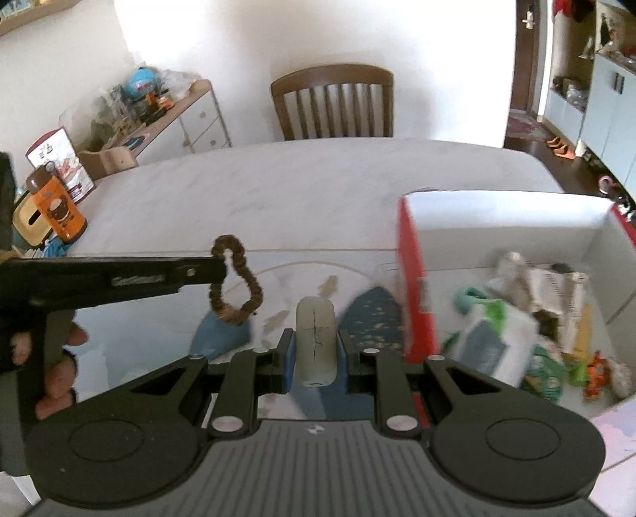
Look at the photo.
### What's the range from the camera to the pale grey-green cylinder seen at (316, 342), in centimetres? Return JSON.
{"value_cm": 13.3}

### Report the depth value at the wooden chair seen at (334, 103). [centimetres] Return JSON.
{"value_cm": 103.6}

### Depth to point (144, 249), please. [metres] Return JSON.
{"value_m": 0.443}

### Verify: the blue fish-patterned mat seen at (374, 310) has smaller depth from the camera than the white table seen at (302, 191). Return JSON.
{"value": true}

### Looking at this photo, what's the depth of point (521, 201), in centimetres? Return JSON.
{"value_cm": 24.2}

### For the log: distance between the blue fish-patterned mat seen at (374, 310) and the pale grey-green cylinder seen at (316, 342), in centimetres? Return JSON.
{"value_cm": 18.8}

